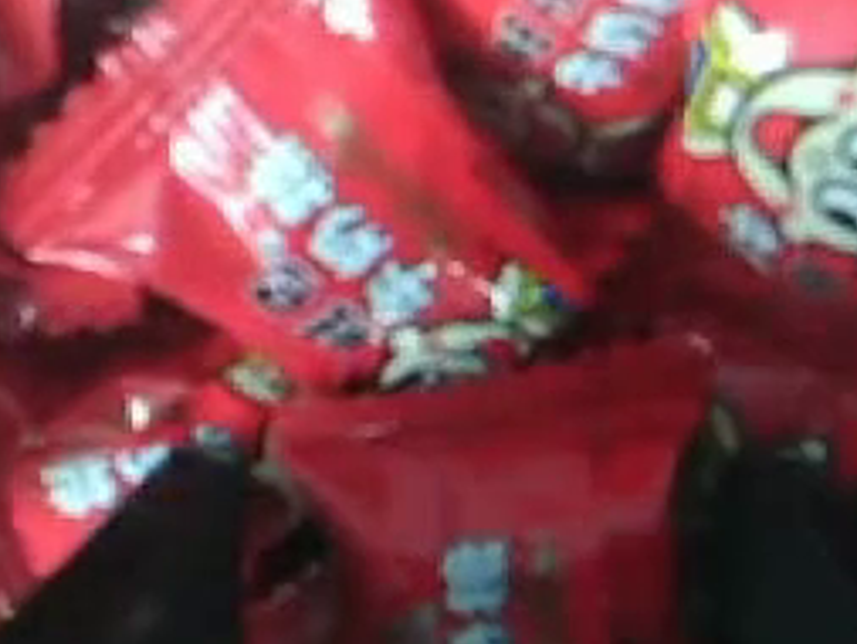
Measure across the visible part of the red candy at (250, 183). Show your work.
True size ≈ 2.7 cm
Edge pixels: (152, 10), (361, 379)
Size in pixels = sqrt((361 - 152)^2 + (379 - 10)^2) = 424 px
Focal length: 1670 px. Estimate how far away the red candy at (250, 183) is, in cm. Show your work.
Distance = focal length * true size / size in pixels = 1670 * 2.7 / 424 = 10.6 cm
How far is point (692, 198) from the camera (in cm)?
10.2
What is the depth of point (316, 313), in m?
0.102
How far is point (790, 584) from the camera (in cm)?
9.9
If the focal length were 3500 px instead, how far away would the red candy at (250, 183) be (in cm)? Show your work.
Distance = focal length * true size / size in pixels = 3500 * 2.7 / 424 = 22.3 cm
